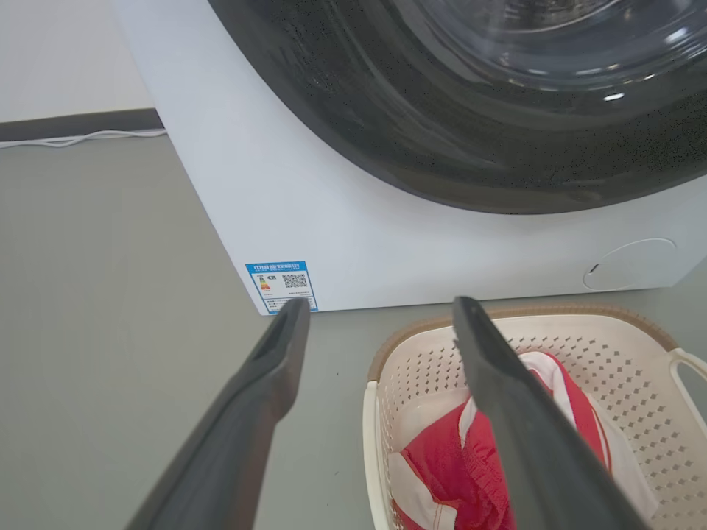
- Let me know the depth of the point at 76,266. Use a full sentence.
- Along the camera's viewing axis, the point at 76,266 is 62.8 centimeters out.
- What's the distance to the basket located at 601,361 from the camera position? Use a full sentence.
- In camera coordinates, the basket located at 601,361 has a depth of 36.4 centimeters.
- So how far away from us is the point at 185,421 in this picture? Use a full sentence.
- The distance between the lens and the point at 185,421 is 45.8 centimeters.
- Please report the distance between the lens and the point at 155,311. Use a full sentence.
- The camera sees the point at 155,311 at a depth of 56.1 centimeters.
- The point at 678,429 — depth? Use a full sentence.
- The camera sees the point at 678,429 at a depth of 29.6 centimeters.
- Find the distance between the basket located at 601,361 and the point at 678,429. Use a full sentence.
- Between the basket located at 601,361 and the point at 678,429, the distance is 8.7 centimeters.
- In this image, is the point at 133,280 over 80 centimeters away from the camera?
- no
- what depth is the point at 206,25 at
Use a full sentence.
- The point at 206,25 has a depth from the camera of 22.1 centimeters.
